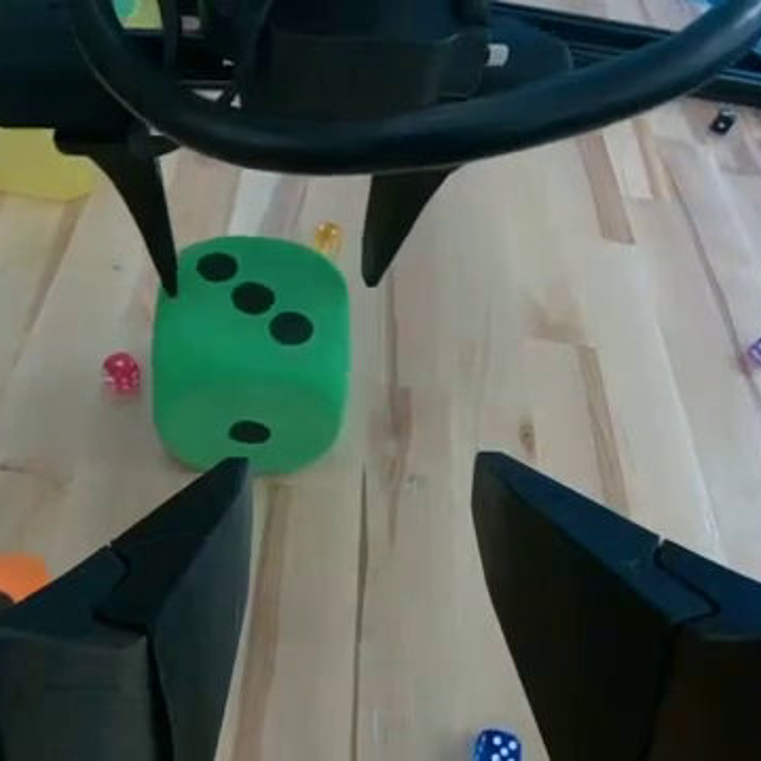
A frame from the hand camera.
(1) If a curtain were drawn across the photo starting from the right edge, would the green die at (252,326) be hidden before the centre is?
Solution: no
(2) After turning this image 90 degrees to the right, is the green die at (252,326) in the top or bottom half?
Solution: top
